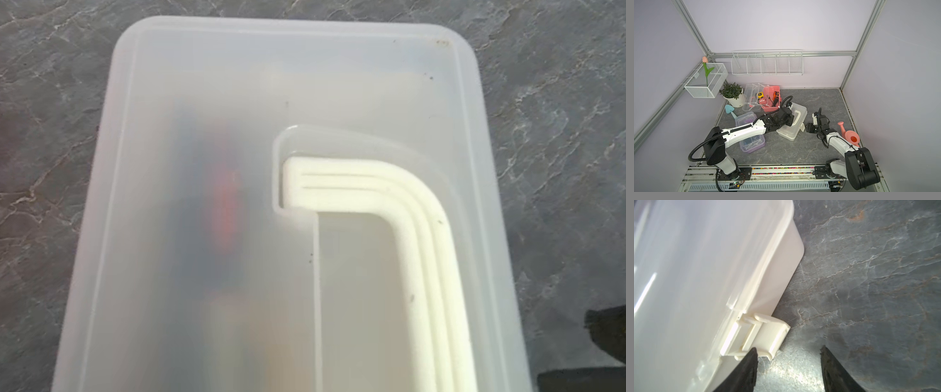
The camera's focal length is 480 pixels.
[request] Roughly how far is the point at (x=441, y=44) from the point at (x=560, y=281) in the actual scene (meters)?
[reply] 0.184 meters.
[request] At what distance from the camera does the point at (x=428, y=186) appear (meters)?
[reply] 0.155 meters.
[request] Work out how far the point at (x=16, y=256) is from the point at (x=4, y=229). (in meters)
[reply] 0.019 meters.
[request] Is the point at (x=483, y=12) nearer the camera than the point at (x=0, y=380), or is it the reverse?
[reply] The point at (x=0, y=380).
[request] Estimate how far from the lens the point at (x=4, y=229) is. (in meters)
[reply] 0.268 meters.
[request] From where this photo was taken, how far away is the point at (x=16, y=256) (meters)?
[reply] 0.263 meters.
[request] Roughly how far is the point at (x=428, y=186) from the point at (x=483, y=12) in the actual scene (meters)?
[reply] 0.271 meters.
